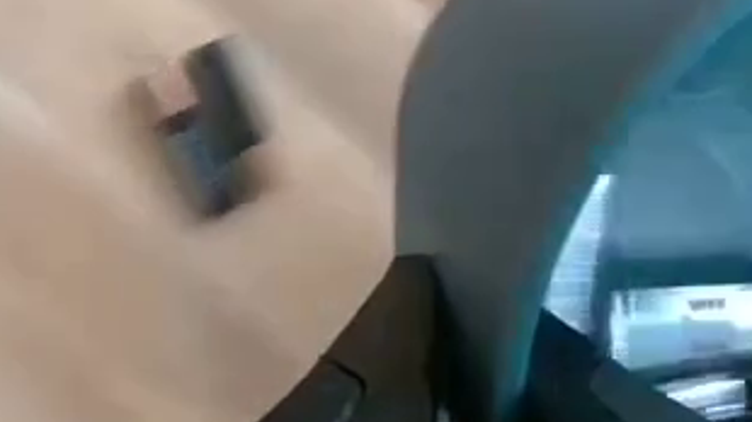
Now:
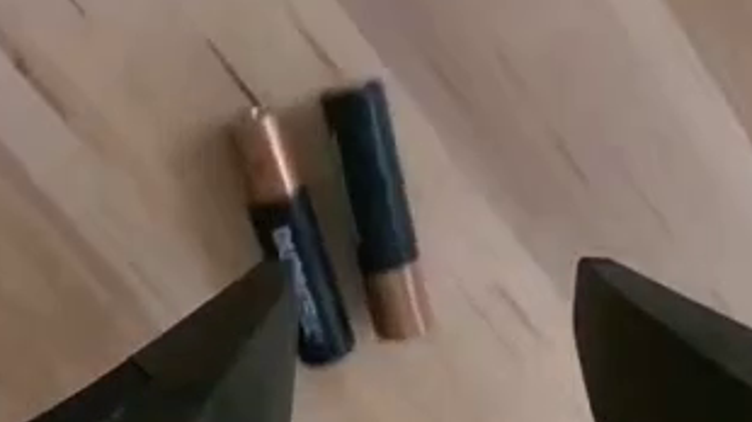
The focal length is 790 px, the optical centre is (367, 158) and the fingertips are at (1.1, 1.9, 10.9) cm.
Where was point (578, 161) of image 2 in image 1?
[364, 68]
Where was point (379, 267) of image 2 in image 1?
[246, 146]
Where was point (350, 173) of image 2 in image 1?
[226, 94]
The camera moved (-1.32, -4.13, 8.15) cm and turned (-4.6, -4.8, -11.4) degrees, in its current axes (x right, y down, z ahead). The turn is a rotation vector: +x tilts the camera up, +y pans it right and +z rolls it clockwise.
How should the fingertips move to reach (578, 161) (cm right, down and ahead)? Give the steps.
In image 1: (364, 68)
Lens distortion: small
Corrected for the turn = (364, 68) rotated by (4.6, 4.8, 11.4) degrees = (455, 11)
Parallax in y = 11 - 161 = -150 px
Pixels from centre = 11 - 158 = -147 px
Depth = (focal length · move down - pixels from centre · move ahead) / parallax = (790 · (-4.13) - (-147) · 8.15) / (-150) = (-3262.7 - (-1198.05)) / (-150) = -2064.65 / (-150) = 13.8 cm
Right of the camera = (x - centre x) · depth / focal length = (578 - 367) · 13.8 / 790 = 3.7 cm
Down from the camera = (y - centre y) · depth / focal length = (161 - 158) · 13.8 / 790 = 0.1 cm
Offset = (right, down, depth) - fingertips = (3.7, 0.1, 13.8) - (1.1, 1.9, 10.9) = (2.6, -1.8, 2.9) cm
Between the fingers? no
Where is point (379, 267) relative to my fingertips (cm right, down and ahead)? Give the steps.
In image 1: (246, 146)
Lens distortion: small
Corrected for the turn = (246, 146) rotated by (4.6, 4.8, 11.4) degrees = (323, 66)
Parallax in y = 66 - 267 = -201 px
Pixels from centre = 66 - 158 = -92 px
Depth = (focal length · move down - pixels from centre · move ahead) / parallax = (790 · (-4.13) - (-92) · 8.15) / (-201) = (-3262.7 - (-749.8)) / (-201) = -2512.9 / (-201) = 12.5 cm
Right of the camera = (x - centre x) · depth / focal length = (379 - 367) · 12.5 / 790 = 0.2 cm
Down from the camera = (y - centre y) · depth / focal length = (267 - 158) · 12.5 / 790 = 1.7 cm
Offset = (right, down, depth) - fingertips = (0.2, 1.7, 12.5) - (1.1, 1.9, 10.9) = (-0.9, -0.2, 1.6) cm
Between the fingers? no
